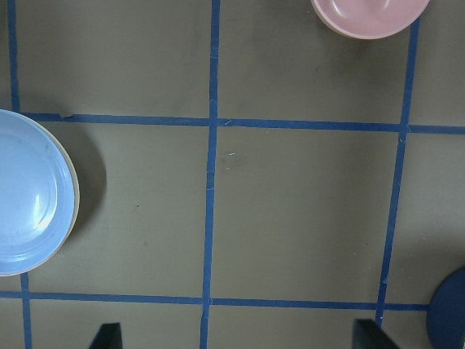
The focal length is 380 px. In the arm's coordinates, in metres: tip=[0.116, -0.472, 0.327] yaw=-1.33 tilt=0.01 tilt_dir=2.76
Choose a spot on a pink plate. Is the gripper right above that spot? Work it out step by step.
Pink plate: at (369, 18)
Going straight down, the gripper lands at: (218, 207)
Offset right in the image ≈ 0.180 m
Offset up in the image ≈ 0.220 m
Image right, in the arm's axes = (cos(yaw), sin(yaw)) = (cos(-1.33), sin(-1.33)) = (0.238, -0.971)
Image up, in the arm's axes = (-sin(yaw), cos(yaw)) = (0.971, 0.238)
Move = offset right · image right + offset up · image up = 0.180 · (0.238, -0.971) + 0.220 · (0.971, 0.238) = (0.256, -0.122) m
New position = tip + move = (0.116, -0.472) + (0.256, -0.122) = (0.372, -0.594) m
Length of the move = √(0.256² + (-0.122)²) = 0.284 m
Lined up (within 0.02 m)? 0.284 ≥ 0.02, so no
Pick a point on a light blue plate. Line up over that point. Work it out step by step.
Light blue plate: at (12, 187)
Going straight down, the gripper lands at: (218, 207)
Offset right in the image ≈ -0.260 m
Offset up in the image ≈ 0.035 m
Image right, in the arm's axes = (cos(yaw), sin(yaw)) = (cos(-1.33), sin(-1.33)) = (0.238, -0.971)
Image up, in the arm's axes = (-sin(yaw), cos(yaw)) = (0.971, 0.238)
Move = offset right · image right + offset up · image up = -0.260 · (0.238, -0.971) + 0.035 · (0.971, 0.238) = (-0.028, 0.261) m
New position = tip + move = (0.116, -0.472) + (-0.028, 0.261) = (0.088, -0.211) m
Length of the move = √((-0.028)² + 0.261²) = 0.262 m
Already lined up (within 0.02 m)? 0.262 ≥ 0.02, so no
